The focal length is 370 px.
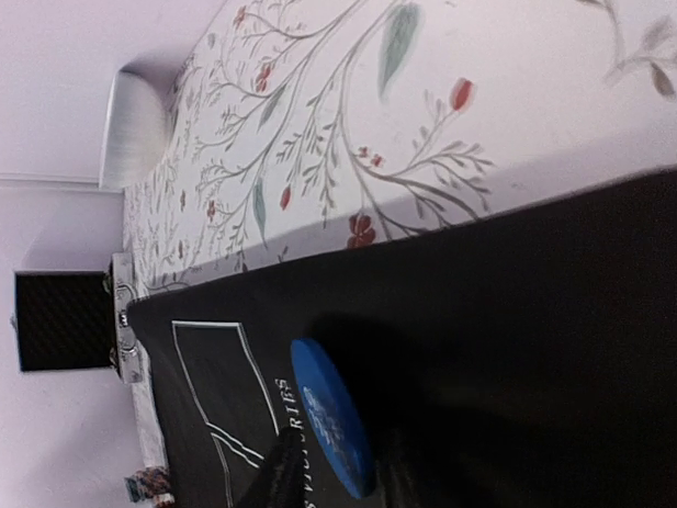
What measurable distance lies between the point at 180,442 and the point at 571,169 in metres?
0.363

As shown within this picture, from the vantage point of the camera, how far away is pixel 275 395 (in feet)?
0.454

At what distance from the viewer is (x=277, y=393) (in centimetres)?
13.7

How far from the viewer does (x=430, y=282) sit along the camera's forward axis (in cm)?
7.7

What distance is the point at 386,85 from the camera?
0.102 metres

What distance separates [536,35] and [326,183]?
8.1cm

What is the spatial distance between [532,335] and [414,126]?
0.201 ft

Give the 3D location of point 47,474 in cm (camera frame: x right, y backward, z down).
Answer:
(-64.8, -55.5, 49.5)

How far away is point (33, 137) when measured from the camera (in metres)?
0.400

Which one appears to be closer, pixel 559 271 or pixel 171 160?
pixel 559 271

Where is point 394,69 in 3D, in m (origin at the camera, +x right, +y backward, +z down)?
(0.016, -0.099, -0.054)

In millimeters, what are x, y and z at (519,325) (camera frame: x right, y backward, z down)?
(33, -62, 13)

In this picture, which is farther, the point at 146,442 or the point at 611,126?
the point at 146,442

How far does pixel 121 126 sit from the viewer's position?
0.270 metres

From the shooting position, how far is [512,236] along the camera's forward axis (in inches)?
2.47

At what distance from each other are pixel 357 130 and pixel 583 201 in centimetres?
7.6

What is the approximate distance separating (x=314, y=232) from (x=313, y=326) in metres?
0.036

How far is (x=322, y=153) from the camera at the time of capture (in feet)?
0.417

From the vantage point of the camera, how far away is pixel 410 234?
96 mm

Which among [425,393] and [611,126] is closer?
[611,126]

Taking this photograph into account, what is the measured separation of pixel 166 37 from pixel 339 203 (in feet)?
0.859

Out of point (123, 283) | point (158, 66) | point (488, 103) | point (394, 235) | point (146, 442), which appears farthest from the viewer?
point (146, 442)

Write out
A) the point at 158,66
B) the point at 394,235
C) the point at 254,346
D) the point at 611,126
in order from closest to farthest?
the point at 611,126 → the point at 394,235 → the point at 254,346 → the point at 158,66
